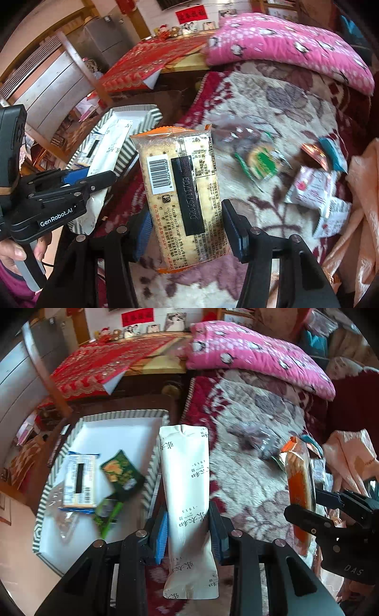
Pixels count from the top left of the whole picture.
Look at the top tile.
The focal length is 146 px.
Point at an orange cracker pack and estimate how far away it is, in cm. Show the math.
Location: (182, 187)
Edge pixels: (148, 203), (218, 188)
Span in the image = √((218 - 148)² + (203 - 188)²) = 72 px
True span ≈ 5.2 cm
Distance from the camera = focal length × true span / span in the image = 146 × 5.2 / 72 = 10.5 cm
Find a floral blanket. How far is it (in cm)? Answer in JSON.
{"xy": [284, 118], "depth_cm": 23.8}
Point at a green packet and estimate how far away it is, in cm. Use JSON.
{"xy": [260, 161], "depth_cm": 17.9}
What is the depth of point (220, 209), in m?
0.10
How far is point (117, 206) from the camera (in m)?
0.27
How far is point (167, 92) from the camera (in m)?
0.41
